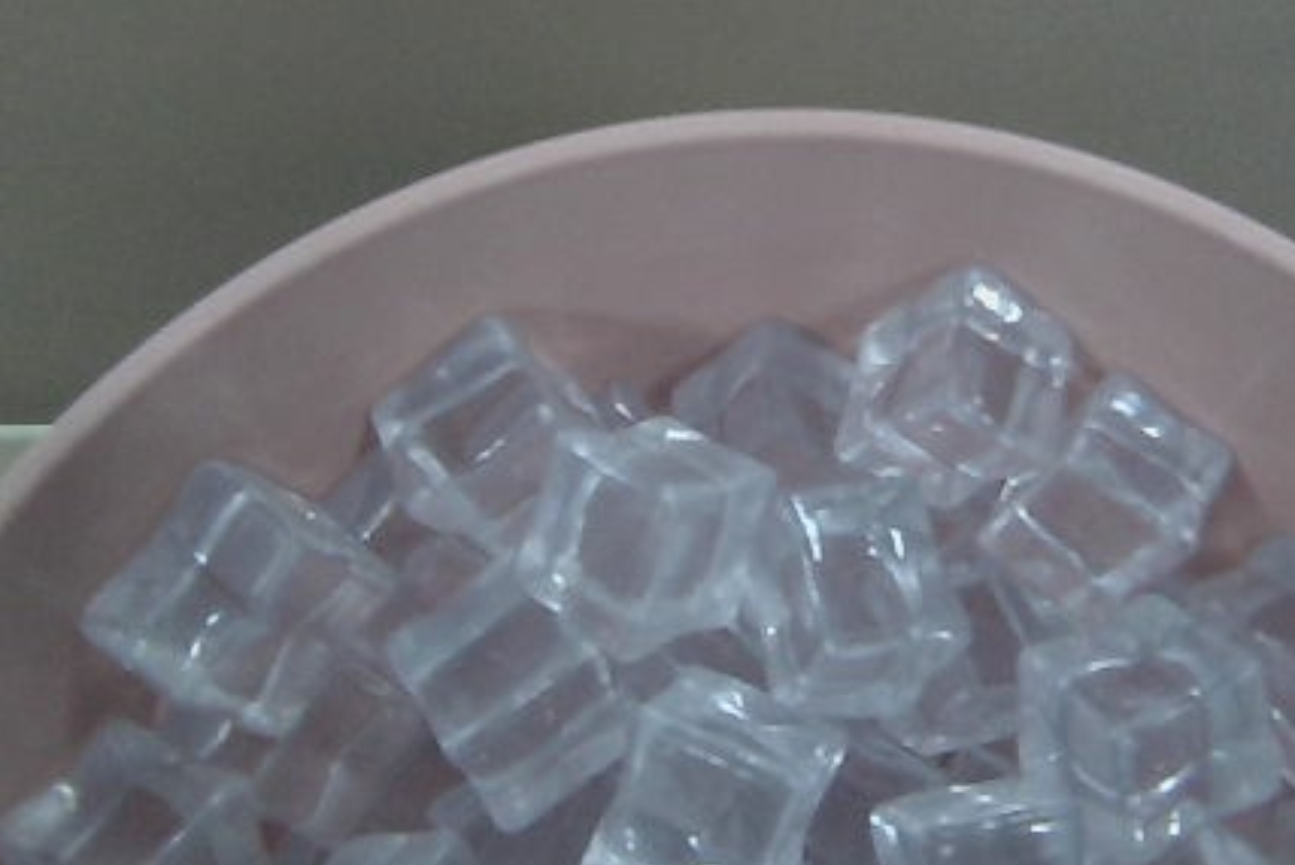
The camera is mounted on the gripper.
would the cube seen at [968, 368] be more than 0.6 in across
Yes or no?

yes

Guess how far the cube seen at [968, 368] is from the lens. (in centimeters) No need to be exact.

18 cm

